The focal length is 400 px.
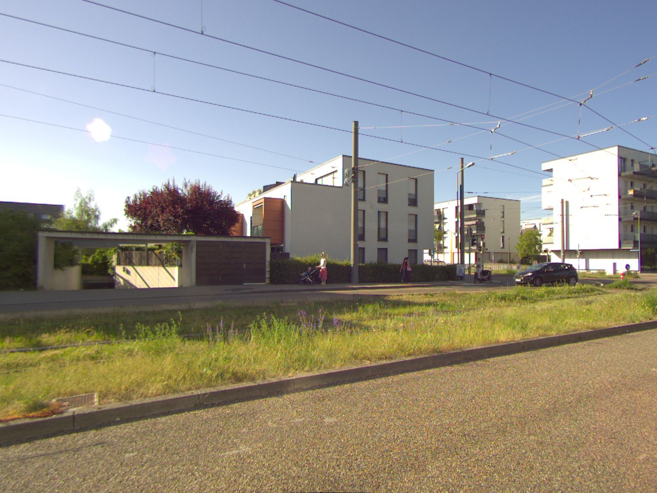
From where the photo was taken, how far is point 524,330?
266 inches

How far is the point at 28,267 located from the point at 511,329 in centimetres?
2034

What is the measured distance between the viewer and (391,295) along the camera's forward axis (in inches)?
626

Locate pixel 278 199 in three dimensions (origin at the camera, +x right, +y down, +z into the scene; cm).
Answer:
(-358, -326, 2885)

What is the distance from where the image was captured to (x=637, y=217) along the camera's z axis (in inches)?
2087

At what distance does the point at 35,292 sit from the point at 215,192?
49.7 feet

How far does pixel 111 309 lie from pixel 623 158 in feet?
214

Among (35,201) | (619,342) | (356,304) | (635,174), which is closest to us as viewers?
(619,342)

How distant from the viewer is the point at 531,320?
783 cm

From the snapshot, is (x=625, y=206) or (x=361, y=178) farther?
(x=625, y=206)

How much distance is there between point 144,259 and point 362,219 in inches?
633

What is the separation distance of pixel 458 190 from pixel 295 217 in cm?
1539

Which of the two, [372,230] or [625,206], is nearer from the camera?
[372,230]

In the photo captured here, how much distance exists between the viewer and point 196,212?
89.5ft

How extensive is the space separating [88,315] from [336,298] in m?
7.55

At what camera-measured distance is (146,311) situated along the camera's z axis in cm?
1110

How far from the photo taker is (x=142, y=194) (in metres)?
32.2

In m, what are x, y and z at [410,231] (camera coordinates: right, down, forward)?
(6.87, -1.22, 33.99)

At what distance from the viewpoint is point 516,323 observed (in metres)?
7.33

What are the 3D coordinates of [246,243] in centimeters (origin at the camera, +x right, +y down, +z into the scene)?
(-457, -16, 2264)

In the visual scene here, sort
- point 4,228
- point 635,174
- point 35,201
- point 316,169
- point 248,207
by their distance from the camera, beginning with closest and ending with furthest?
point 4,228
point 316,169
point 248,207
point 635,174
point 35,201

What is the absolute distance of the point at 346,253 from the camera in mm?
30326

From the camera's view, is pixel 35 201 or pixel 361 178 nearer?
pixel 361 178
